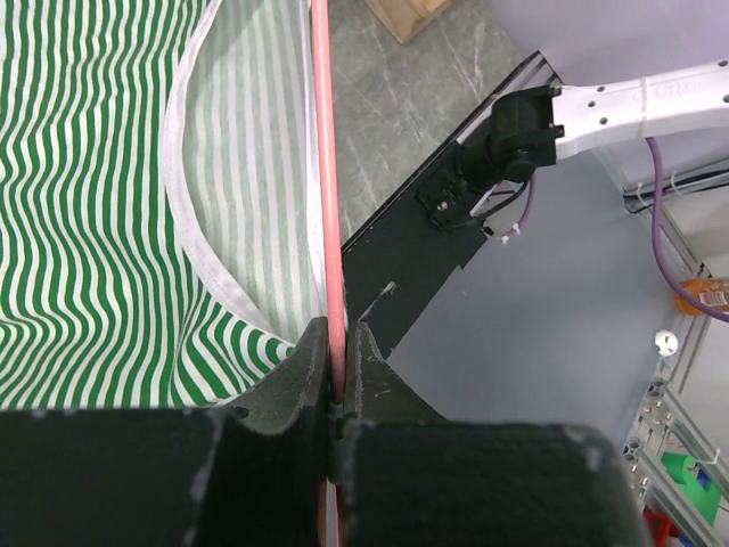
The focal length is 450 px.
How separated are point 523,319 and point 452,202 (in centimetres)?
18.9

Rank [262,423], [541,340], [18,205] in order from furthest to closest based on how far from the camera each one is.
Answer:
[541,340]
[18,205]
[262,423]

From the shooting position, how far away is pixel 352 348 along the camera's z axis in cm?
11.4

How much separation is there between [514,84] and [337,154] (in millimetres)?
350

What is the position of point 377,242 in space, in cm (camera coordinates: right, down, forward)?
(1.7, -4.0, 52.3)

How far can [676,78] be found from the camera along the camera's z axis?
412mm

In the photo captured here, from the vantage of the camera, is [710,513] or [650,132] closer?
[650,132]

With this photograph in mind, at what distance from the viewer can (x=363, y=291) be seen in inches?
19.75

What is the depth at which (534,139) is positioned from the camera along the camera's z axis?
1.508 ft

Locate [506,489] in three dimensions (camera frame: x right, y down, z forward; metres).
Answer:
(0.010, 0.015, 0.031)

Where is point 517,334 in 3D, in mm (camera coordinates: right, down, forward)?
(208, 78, 598)

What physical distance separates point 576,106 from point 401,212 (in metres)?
0.217

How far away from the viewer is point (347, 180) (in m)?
0.522

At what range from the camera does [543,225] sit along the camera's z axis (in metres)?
0.660

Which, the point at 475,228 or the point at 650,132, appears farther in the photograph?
the point at 475,228

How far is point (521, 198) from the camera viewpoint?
643 mm

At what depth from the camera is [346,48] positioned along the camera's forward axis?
0.555 meters

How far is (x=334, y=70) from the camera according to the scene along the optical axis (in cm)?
54.1

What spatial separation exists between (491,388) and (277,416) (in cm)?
53.3

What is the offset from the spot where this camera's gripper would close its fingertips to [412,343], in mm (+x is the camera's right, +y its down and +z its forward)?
(64, 60, 370)

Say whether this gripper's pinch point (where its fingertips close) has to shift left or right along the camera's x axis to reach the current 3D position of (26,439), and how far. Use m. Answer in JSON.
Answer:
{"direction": "left", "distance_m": 0.019}

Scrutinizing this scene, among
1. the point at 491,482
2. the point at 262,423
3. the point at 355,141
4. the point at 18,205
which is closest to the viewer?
the point at 491,482

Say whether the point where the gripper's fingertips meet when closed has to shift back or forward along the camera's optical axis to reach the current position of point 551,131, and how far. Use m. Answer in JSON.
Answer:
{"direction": "forward", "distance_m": 0.301}

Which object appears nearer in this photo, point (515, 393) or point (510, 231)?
point (515, 393)

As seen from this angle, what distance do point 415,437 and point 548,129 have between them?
19.15 inches

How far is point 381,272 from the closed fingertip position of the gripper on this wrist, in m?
0.369
